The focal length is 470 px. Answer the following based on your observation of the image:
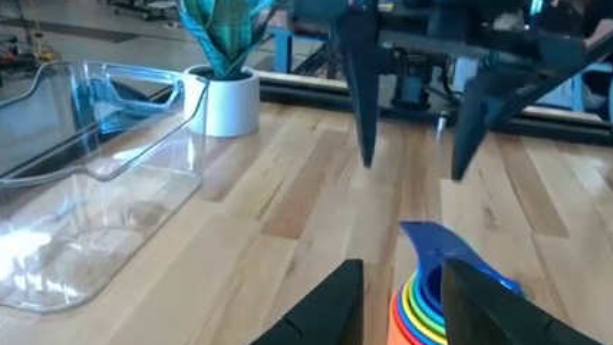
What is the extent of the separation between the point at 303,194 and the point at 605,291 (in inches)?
11.89

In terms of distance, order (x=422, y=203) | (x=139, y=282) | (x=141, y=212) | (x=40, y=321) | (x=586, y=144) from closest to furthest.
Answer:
(x=40, y=321), (x=139, y=282), (x=141, y=212), (x=422, y=203), (x=586, y=144)

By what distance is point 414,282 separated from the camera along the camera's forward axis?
0.266m

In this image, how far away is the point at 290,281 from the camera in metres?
0.371

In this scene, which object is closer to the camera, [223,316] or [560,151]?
[223,316]

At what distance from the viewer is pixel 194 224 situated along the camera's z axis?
1.445ft

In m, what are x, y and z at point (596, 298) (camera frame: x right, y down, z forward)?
(0.242, 0.105, 0.355)

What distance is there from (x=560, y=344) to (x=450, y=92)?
0.721 m

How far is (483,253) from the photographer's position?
41.1 centimetres

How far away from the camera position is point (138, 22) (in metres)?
4.964

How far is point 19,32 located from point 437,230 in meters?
4.685

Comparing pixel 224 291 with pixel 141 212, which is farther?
pixel 141 212

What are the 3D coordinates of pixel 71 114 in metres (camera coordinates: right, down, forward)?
(-0.259, -0.063, 0.555)

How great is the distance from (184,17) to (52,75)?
16.0cm

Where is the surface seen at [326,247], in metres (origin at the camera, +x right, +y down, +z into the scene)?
(0.019, 0.068, 0.415)

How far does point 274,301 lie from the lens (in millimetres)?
349

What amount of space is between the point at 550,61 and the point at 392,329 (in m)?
0.186

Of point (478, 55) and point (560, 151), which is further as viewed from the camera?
point (560, 151)

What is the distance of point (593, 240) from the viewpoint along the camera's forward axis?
43.7 centimetres

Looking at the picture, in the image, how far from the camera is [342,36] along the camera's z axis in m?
0.266

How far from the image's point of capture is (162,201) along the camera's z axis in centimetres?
47.6

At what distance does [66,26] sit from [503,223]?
4963 millimetres

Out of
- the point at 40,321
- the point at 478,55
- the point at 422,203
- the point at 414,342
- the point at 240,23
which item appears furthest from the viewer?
the point at 240,23
